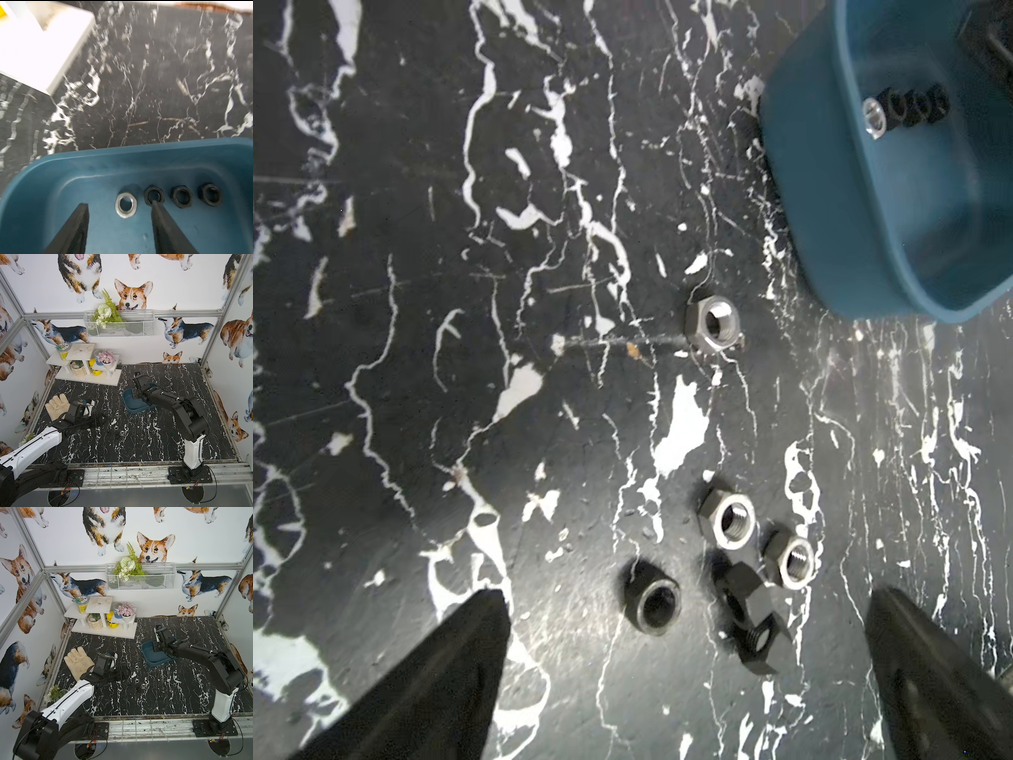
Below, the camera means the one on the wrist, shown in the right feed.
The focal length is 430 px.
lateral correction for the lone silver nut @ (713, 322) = right
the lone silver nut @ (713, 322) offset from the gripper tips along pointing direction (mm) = 133
